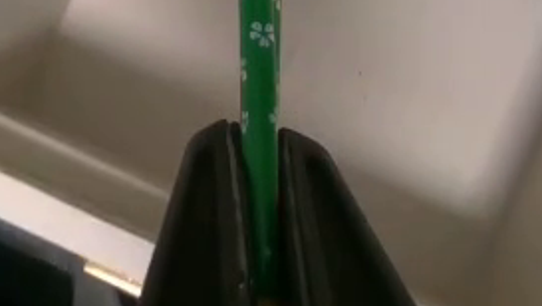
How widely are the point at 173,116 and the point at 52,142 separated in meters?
0.136

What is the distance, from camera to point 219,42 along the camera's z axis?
44.3 centimetres

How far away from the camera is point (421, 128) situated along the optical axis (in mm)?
457

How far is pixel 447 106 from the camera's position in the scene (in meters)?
0.459

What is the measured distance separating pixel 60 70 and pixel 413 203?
0.257 m

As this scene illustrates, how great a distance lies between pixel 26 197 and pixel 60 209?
0.015 m

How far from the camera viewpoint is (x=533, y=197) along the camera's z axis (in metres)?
0.416

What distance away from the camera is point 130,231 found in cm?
26.1

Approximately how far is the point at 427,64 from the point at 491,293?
157mm

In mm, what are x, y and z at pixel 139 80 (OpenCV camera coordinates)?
(-90, -49, 435)

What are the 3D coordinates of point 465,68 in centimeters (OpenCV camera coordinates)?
(13.2, -5.8, 46.1)

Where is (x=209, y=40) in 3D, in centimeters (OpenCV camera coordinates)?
(-4.3, -7.7, 44.3)

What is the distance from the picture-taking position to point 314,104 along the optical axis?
1.474ft

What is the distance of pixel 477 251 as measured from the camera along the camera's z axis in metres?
0.448

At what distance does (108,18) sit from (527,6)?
0.943 feet

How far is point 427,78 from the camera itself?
0.458m

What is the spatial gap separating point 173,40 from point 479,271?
0.255 meters

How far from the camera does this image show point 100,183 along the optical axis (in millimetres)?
302
